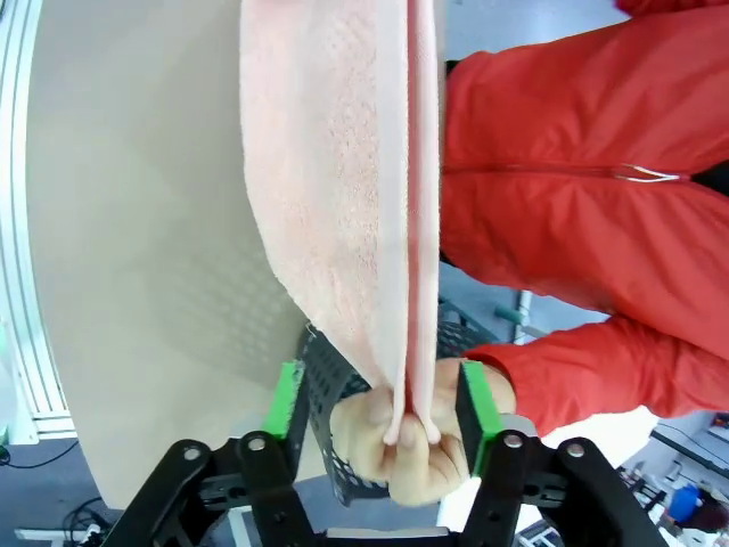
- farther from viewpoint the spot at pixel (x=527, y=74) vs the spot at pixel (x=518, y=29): The spot at pixel (x=518, y=29).
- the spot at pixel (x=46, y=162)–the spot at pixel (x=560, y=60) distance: 26.3 inches.
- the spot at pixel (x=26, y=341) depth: 21.0 inches.
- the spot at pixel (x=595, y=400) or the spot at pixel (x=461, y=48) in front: The spot at pixel (x=595, y=400).
